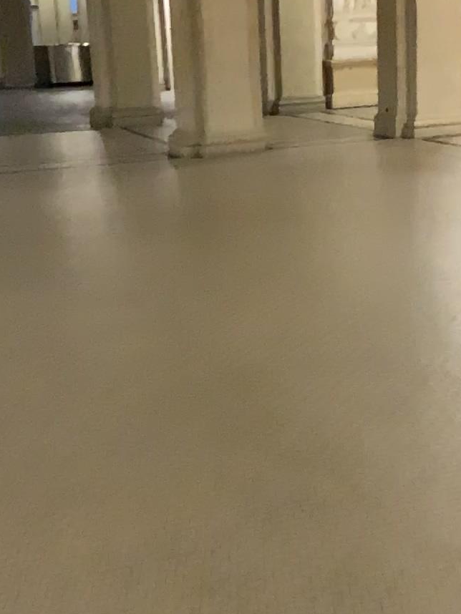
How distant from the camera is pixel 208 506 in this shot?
360 centimetres

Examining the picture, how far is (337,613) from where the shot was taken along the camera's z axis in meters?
2.91

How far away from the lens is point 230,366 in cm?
492

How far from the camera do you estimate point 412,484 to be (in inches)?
143

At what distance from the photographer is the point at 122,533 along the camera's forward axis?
3.44 m

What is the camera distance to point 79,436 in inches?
167
